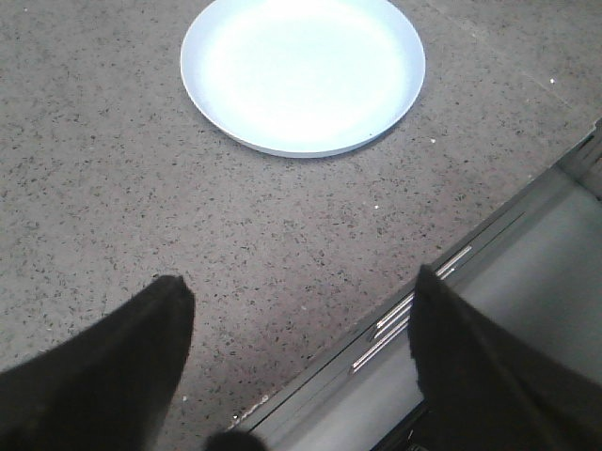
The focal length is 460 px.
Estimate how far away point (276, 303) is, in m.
0.276
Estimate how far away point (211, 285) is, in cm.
28.1
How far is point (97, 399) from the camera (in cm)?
7.5
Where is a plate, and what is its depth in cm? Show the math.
Location: (306, 79)
Opposite edges: (182, 78), (422, 78)
Apparent span = 422 - 182 = 240 px
Real span ≈ 17.7 cm
Distance from the camera = focal length · real span / apparent span = 460 · 17.7 / 240 = 33.9 cm
